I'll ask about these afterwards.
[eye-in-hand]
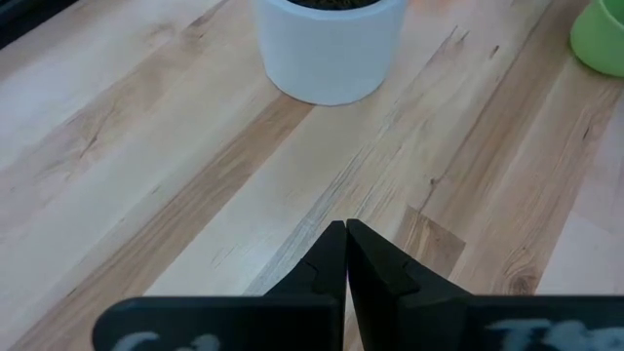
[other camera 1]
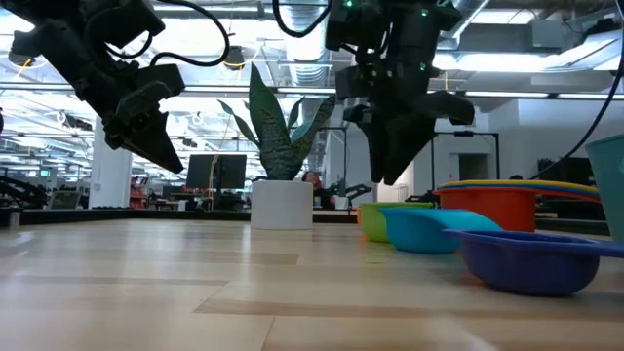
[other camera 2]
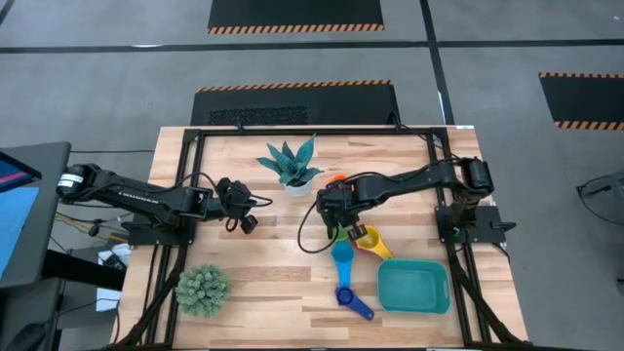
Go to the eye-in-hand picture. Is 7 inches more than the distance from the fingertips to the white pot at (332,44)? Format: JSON {"answer": true}
